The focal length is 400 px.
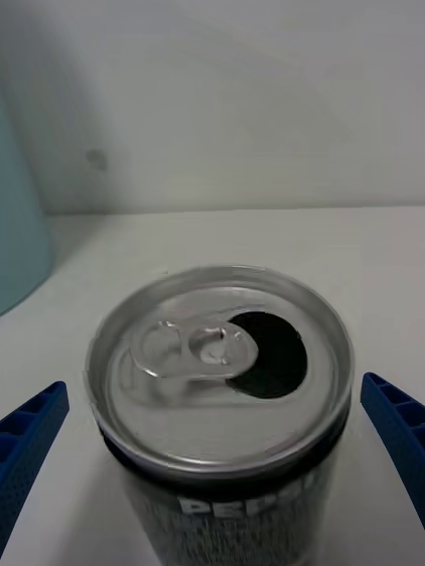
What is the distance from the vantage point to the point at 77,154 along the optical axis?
0.320m

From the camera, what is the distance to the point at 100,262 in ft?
0.954

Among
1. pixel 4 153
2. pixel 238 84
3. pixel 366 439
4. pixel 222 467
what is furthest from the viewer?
pixel 238 84

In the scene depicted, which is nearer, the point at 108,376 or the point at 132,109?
the point at 108,376

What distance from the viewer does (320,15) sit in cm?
25.0

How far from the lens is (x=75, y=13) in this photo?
260 millimetres

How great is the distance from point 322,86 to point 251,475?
0.924 feet

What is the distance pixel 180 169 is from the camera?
1.054 ft

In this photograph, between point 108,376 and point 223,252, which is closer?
point 108,376

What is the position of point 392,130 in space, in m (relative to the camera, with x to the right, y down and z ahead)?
(0.133, -0.113, 0.290)

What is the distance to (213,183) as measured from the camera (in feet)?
1.072

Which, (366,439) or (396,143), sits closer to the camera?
(366,439)

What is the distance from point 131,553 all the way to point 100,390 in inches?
3.94

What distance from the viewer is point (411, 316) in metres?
0.221

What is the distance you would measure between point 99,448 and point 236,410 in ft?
0.417

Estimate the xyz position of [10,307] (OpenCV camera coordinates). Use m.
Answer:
(-0.130, 0.016, 0.254)

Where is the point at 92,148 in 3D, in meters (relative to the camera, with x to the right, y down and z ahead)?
(-0.097, -0.109, 0.316)

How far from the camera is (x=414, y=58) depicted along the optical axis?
0.261m

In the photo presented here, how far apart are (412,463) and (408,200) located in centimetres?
27.0

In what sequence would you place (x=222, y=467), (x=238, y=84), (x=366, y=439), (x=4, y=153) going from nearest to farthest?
1. (x=222, y=467)
2. (x=366, y=439)
3. (x=4, y=153)
4. (x=238, y=84)

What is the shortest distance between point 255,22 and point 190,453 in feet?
0.913

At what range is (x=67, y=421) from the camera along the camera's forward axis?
18.6cm

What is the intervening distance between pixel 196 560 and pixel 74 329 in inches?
6.88
